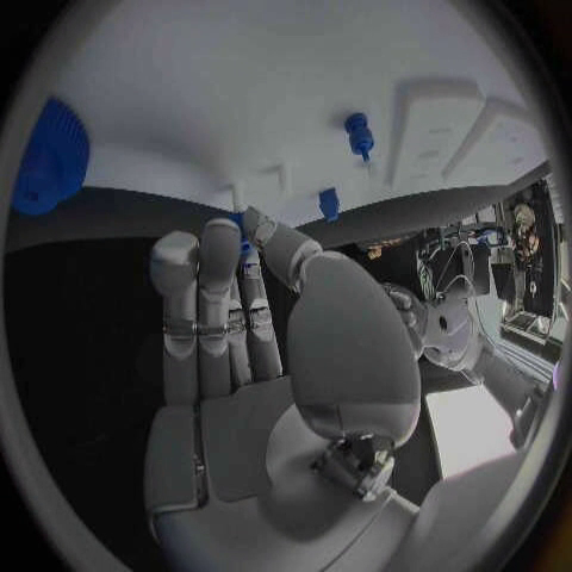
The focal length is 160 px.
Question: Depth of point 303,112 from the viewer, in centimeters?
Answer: 6.3 cm.

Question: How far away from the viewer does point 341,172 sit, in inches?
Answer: Around 4.7 in.

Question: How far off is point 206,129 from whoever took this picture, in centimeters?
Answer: Close to 6.2 cm.

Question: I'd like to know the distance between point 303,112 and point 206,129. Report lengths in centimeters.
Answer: 4.9 cm or so.

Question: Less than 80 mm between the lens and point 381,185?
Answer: No.

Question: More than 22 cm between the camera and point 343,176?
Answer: No.

